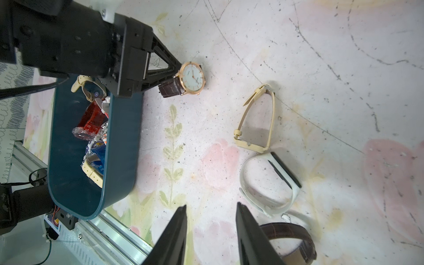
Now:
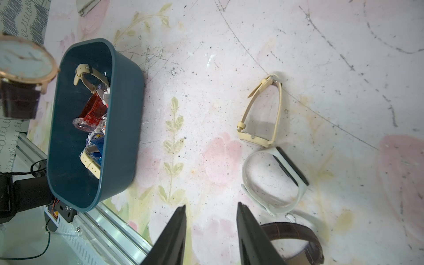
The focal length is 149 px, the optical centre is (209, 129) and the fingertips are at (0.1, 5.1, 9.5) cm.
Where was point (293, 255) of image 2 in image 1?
[289, 252]
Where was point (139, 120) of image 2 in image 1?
[139, 128]
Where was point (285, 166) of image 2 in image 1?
[279, 170]
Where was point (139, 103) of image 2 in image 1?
[138, 111]
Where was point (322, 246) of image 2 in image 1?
[314, 243]
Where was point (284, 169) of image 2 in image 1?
[279, 173]
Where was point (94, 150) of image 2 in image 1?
[95, 159]
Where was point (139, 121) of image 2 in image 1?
[138, 129]
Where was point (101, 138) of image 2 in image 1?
[102, 146]
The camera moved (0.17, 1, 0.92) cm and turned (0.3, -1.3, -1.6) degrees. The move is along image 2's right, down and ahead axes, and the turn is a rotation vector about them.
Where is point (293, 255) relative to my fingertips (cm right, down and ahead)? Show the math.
Same point in image 1: (289, 252)
Lens distortion: small
With the camera's turn undone = (289, 252) rotated by (-0.3, 1.3, 1.6) degrees = (290, 257)
Disparity in x = 290 - 293 = -3 px, too small to triangulate
Depth by eye ≈ 16.3 cm
Right of the camera ≈ 9.2 cm
Down from the camera ≈ 12.9 cm
From the fingertips = (right, down, depth) - fingertips = (9.2, 12.9, 16.3) - (0.1, 5.1, 9.5) = (9.1, 7.8, 6.8) cm
Between the fingers? no
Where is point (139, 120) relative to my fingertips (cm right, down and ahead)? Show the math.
Same point in image 1: (139, 128)
Lens distortion: small
With the camera's turn undone = (139, 128) rotated by (-0.3, 1.3, 1.6) degrees = (143, 127)
Disparity in y = 127 - 120 = 7 px, too small to triangulate
Depth by eye ≈ 26.1 cm
Right of the camera ≈ -12.3 cm
Down from the camera ≈ -1.4 cm
From the fingertips = (right, down, depth) - fingertips = (-12.3, -1.4, 26.1) - (0.1, 5.1, 9.5) = (-12.4, -6.5, 16.6) cm
Between the fingers? no
